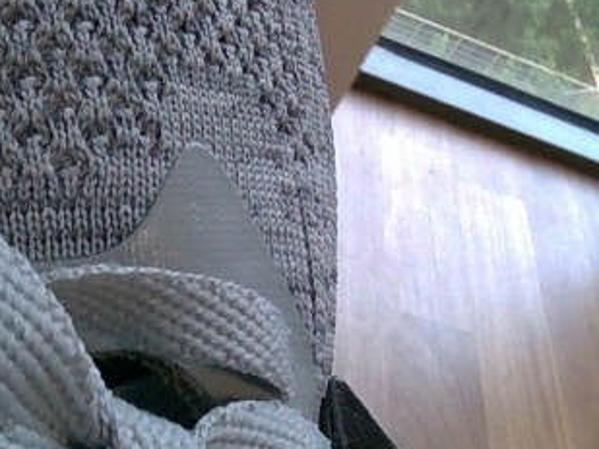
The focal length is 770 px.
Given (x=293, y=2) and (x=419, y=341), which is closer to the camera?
(x=293, y=2)

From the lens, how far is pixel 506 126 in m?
1.055

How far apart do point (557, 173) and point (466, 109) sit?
7.35 inches

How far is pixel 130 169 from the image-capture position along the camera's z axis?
8.1 cm

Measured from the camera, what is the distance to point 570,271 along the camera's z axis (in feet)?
3.206

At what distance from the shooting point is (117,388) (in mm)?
72

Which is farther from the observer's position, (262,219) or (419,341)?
(419,341)

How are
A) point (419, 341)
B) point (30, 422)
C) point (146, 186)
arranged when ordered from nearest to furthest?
point (30, 422), point (146, 186), point (419, 341)

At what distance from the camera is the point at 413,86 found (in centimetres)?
99.8

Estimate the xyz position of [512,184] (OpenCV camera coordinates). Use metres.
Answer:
(0.283, -0.053, 1.053)

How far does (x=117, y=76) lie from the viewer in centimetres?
8.4

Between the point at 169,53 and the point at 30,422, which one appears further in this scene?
the point at 169,53

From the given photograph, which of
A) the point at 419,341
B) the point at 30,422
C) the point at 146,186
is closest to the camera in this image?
the point at 30,422

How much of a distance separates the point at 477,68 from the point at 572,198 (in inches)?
8.93

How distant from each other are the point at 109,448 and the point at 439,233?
870mm

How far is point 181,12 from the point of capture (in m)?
0.090

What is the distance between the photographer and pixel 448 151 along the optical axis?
3.409ft

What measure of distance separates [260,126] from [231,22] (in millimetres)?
14

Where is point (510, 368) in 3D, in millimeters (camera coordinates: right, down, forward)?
(218, 150, 818)

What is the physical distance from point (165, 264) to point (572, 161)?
3.574 ft

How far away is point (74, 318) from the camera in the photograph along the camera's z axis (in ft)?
0.227

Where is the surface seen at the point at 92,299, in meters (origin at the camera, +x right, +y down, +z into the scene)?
(-0.019, 0.007, 0.069)
